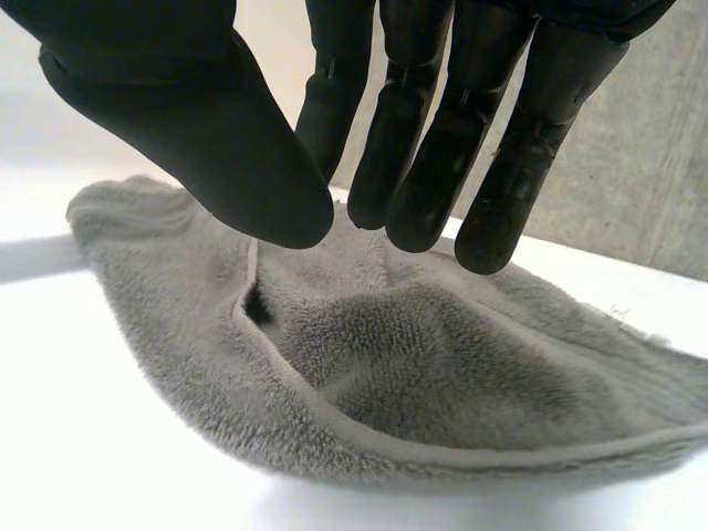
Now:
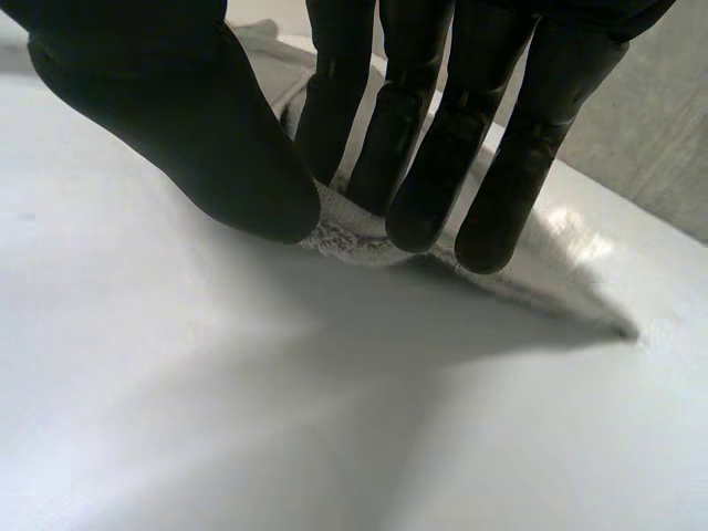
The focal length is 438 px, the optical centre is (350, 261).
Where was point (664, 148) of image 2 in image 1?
[661, 206]
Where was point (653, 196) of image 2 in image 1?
[672, 255]
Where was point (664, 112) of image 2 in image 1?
[645, 171]
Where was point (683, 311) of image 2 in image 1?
out of view
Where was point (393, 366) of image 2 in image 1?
out of view
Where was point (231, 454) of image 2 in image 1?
out of view
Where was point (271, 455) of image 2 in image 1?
out of view
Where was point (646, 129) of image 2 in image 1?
[634, 192]
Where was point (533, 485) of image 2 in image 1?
out of view
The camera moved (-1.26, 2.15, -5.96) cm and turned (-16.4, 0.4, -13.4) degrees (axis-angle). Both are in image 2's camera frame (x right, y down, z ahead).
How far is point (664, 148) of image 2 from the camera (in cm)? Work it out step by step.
Match in image 1: (661, 206)
Lens distortion: small
With the camera's turn undone = (661, 206) rotated by (16.4, -0.4, 13.4) degrees = (693, 152)
Disparity in x = 693 − 664 = 29 px
Pixels from centre = 693 − 350 = 343 px
Depth = (focal length × move right − pixels from centre × move ahead) / disparity = (438 × (-1.26) − 343 × (-5.96)) / 29 = (-551.88 − (-2044.28)) / 29 = 1492.4 / 29 = 51.5 cm
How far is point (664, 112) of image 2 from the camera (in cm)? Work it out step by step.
Match in image 1: (645, 171)
Lens distortion: small
With the camera's turn undone = (645, 171) rotated by (16.4, -0.4, 13.4) degrees = (694, 111)
Disparity in x = 694 − 664 = 30 px
Pixels from centre = 694 − 350 = 344 px
Depth = (focal length × move right − pixels from centre × move ahead) / disparity = (438 × (-1.26) − 344 × (-5.96)) / 30 = (-551.88 − (-2050.24)) / 30 = 1498.36 / 30 = 49.9 cm
